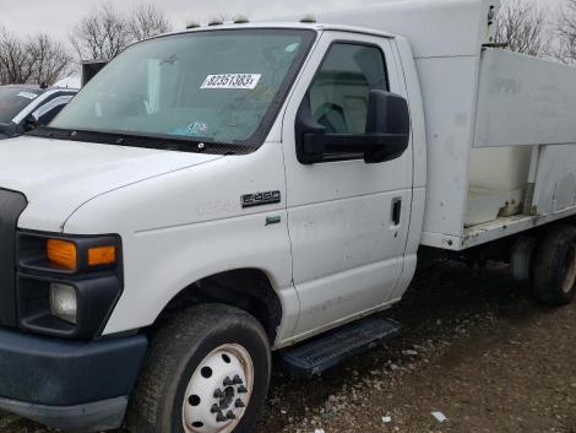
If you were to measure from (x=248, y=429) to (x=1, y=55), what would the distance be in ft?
167

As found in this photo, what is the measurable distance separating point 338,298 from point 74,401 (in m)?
1.69

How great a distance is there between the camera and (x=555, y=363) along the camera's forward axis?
487 cm

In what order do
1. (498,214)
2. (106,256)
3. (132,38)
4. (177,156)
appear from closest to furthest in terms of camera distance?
(106,256) → (177,156) → (498,214) → (132,38)

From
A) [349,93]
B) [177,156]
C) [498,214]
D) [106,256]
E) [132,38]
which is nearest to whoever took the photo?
[106,256]

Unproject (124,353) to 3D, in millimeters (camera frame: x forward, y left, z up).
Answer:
(2585, 669, -561)

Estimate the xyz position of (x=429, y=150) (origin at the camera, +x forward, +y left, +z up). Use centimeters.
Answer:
(423, -91, 43)

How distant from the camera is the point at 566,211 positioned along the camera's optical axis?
5795 mm

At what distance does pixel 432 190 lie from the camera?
425 centimetres

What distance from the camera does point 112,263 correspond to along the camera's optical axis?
251 cm

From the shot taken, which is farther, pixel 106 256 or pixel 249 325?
pixel 249 325

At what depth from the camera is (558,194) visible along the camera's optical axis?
5544mm

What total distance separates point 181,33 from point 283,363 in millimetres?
2126

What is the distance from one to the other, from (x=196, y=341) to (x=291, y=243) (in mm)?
736

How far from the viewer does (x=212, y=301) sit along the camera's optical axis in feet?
10.7

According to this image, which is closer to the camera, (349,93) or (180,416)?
(180,416)

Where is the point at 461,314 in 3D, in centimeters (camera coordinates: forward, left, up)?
(594, -158, -90)

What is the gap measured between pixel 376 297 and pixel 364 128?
1.08 metres

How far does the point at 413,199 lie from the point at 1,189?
2481 mm

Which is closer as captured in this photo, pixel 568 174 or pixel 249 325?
pixel 249 325

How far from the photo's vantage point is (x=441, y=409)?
3995mm

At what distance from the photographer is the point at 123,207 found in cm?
253

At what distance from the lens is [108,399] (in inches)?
103
